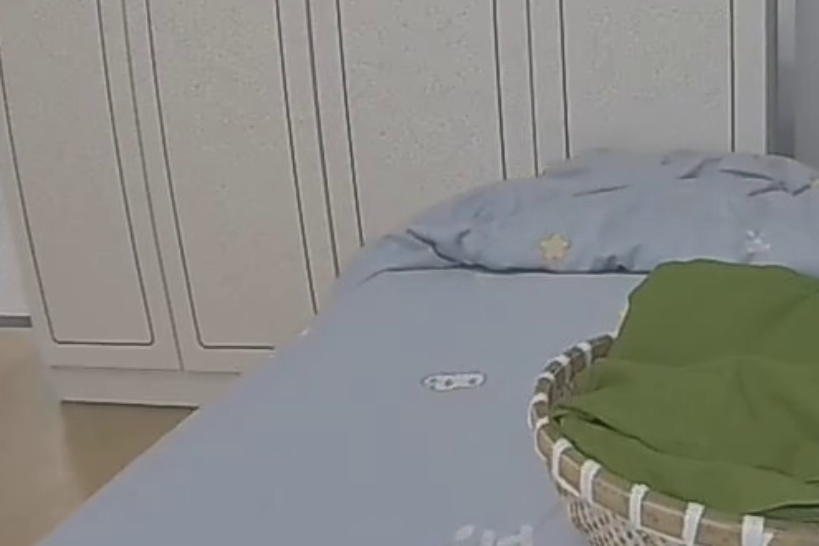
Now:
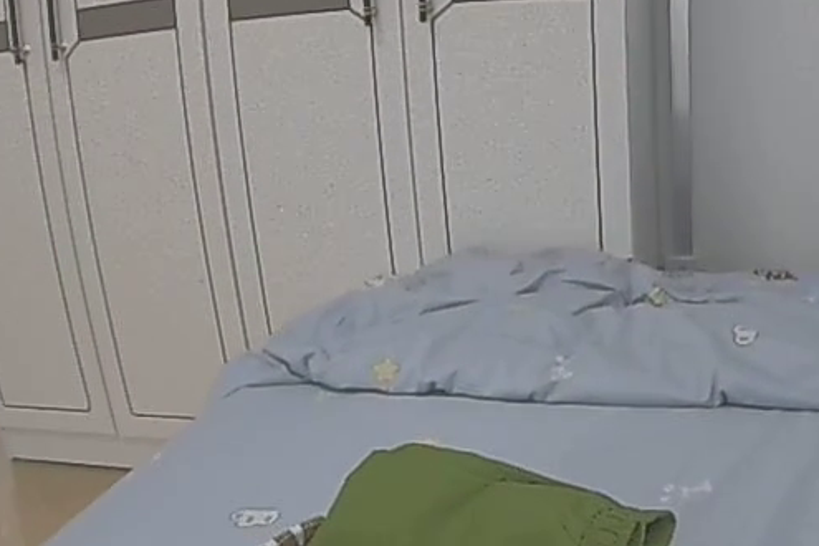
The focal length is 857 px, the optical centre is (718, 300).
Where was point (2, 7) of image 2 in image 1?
out of view
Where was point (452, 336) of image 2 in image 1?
[625, 214]
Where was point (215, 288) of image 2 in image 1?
[304, 204]
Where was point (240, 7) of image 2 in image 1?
out of view
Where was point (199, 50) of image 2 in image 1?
out of view
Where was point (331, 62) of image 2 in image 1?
out of view
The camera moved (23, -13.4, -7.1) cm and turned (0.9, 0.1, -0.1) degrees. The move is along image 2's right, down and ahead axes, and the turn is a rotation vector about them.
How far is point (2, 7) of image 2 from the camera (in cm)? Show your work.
Match in image 1: out of view, so can't triangulate
Depth by eye ≈ 137.4 cm
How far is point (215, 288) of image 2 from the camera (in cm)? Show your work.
Match in image 1: (304, 204)
Lens distortion: too large to triangulate
Depth by eye ≈ 155.3 cm
